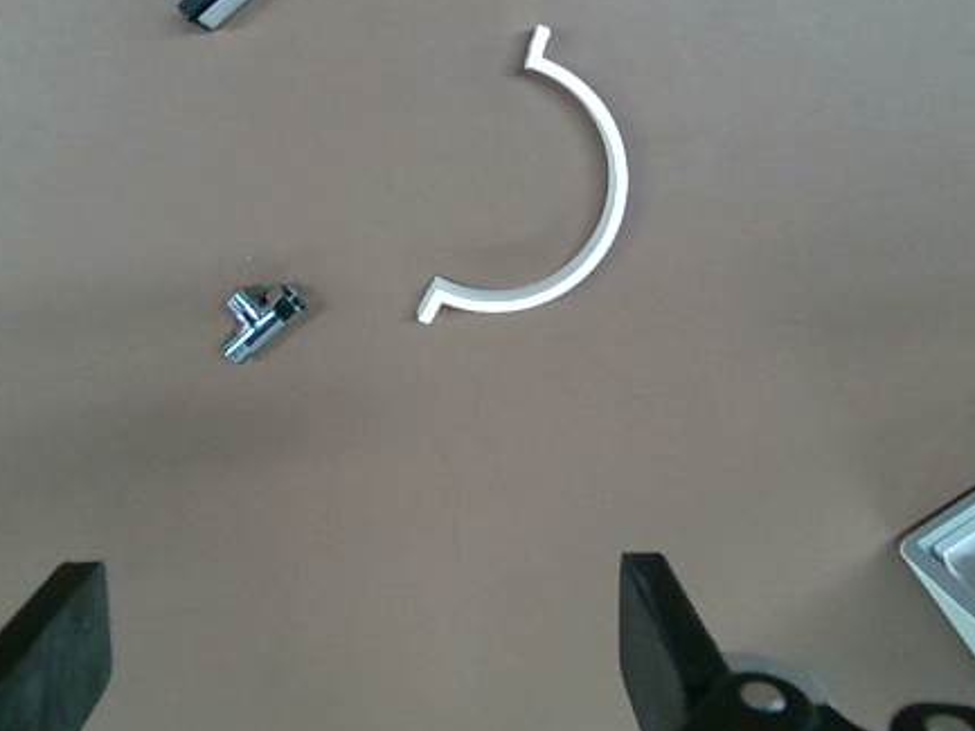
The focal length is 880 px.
Q1. pointing at the white curved strip near (444, 293): required horizontal and vertical move
Reply in plain English.
A1. Move 2.3 centimeters to the right and 0.1 centimeters up.

Q2. how far do the fingers have to go forward to get to the white curved strip near (444, 293)
Reply in plain English.
A2. Roughly 38.3 centimeters ahead of the tips.

